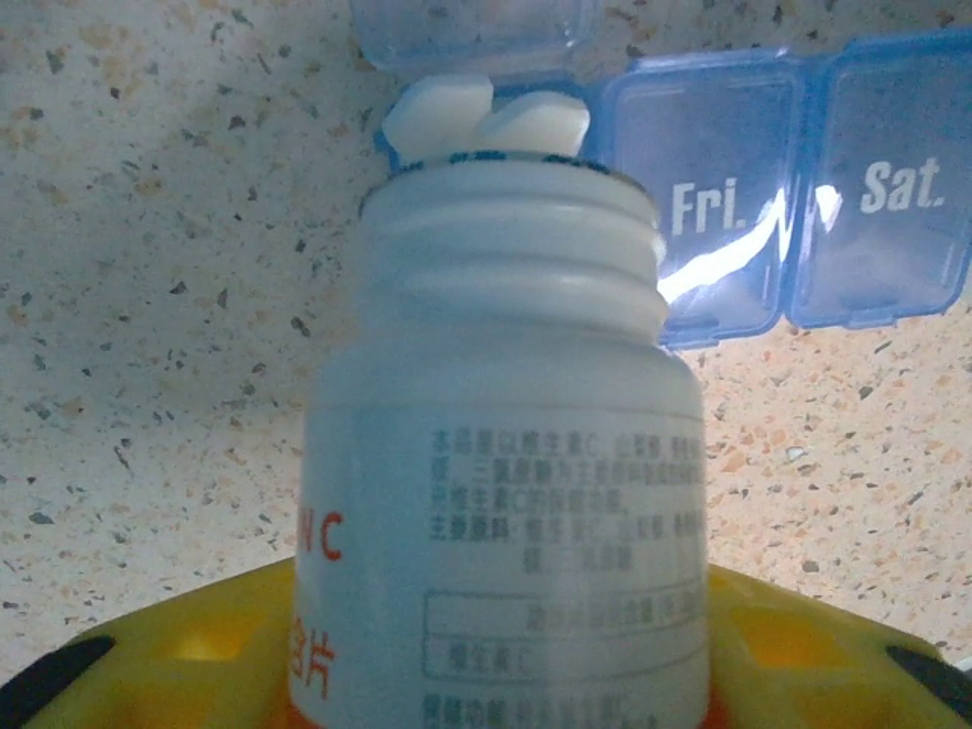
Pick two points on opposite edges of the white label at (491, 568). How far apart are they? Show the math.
Actual span ~ 4.1 cm
Edge pixels: (298, 568), (703, 568)
Apparent span = 703 - 298 = 405 px
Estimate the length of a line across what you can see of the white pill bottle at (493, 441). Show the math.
Actual span ~ 4.1 cm
Edge pixels: (306, 441), (702, 441)
Apparent span = 702 - 306 = 396 px
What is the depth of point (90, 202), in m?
0.10
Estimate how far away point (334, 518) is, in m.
0.05
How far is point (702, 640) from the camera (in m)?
0.06
